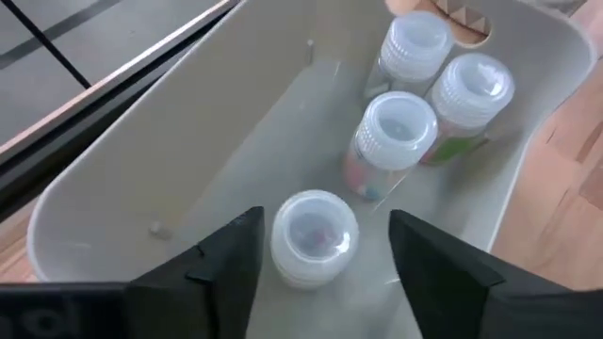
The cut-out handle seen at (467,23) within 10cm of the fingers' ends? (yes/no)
No
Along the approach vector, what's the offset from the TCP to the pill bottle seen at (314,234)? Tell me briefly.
Around 0.9cm forward.
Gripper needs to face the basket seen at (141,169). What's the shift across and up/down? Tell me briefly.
Correction is 7.9cm left and 1.2cm up.
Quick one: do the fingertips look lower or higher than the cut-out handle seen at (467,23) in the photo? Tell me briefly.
In the photo, the fingertips appear lower than the cut-out handle seen at (467,23).
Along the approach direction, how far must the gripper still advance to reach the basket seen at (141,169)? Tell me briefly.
About 2.5cm along the axis.
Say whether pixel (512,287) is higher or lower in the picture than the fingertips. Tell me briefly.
Pixel (512,287) is lower in the picture.
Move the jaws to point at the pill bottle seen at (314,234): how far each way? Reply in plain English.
Needs 0.6cm left and 1.0cm down to point at the pill bottle seen at (314,234).
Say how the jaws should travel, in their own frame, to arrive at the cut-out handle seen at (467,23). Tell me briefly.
You'd move 11.8cm right, 8.5cm up and 16.7cm forward.
